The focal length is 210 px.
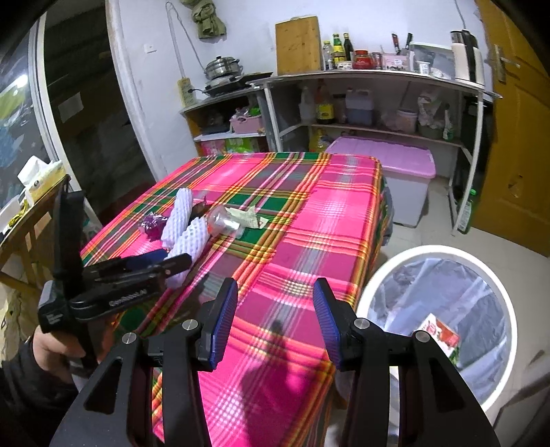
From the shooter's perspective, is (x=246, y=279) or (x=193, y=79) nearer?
(x=246, y=279)

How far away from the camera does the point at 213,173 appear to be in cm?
51.7

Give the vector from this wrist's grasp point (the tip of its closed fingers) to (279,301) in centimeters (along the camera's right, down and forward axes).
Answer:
(0.5, 3.5, 7.6)

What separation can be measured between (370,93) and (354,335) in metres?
1.223

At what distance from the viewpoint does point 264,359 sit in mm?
160

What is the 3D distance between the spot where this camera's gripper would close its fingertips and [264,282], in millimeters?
101

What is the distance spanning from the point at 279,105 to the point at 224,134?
438mm

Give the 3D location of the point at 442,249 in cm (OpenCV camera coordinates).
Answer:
(23.8, 2.6, 22.6)

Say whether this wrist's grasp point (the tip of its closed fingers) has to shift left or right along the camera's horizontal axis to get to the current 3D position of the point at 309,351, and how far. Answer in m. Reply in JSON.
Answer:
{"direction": "right", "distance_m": 0.030}

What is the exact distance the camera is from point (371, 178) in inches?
13.61

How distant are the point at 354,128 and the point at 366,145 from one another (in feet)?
0.504

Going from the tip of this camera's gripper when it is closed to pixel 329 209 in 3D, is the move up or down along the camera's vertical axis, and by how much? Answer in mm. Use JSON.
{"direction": "up", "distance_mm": 68}

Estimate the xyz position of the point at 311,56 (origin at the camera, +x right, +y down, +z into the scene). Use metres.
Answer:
(0.234, -1.058, 0.946)

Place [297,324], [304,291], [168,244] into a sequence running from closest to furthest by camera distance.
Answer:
1. [297,324]
2. [304,291]
3. [168,244]

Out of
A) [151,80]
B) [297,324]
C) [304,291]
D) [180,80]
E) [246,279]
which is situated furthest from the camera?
[180,80]

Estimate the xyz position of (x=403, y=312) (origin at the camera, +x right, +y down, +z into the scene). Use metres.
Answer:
(0.219, 0.137, 0.290)

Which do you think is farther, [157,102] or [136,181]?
[136,181]

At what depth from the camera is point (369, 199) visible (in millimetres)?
303

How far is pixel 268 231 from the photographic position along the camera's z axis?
29.4 cm

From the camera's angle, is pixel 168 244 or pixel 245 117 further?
pixel 245 117

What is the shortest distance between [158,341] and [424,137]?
123.3 centimetres

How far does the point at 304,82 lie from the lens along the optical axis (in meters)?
1.027

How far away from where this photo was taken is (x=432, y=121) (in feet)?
2.431

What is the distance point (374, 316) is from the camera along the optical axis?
0.726 ft

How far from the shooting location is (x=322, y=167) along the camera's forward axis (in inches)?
16.27

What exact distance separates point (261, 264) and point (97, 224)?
139.1cm

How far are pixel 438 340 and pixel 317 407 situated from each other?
21.6 cm
